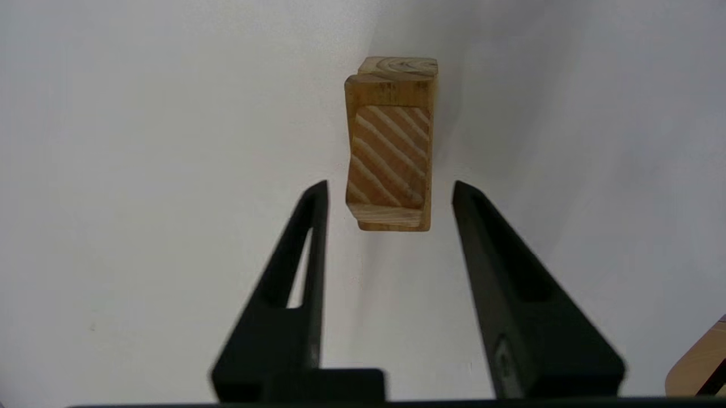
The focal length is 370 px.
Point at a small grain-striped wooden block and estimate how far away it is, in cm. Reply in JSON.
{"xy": [392, 86], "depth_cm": 12.4}
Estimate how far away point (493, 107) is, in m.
0.16
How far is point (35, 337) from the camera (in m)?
0.31
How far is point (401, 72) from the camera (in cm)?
13.1
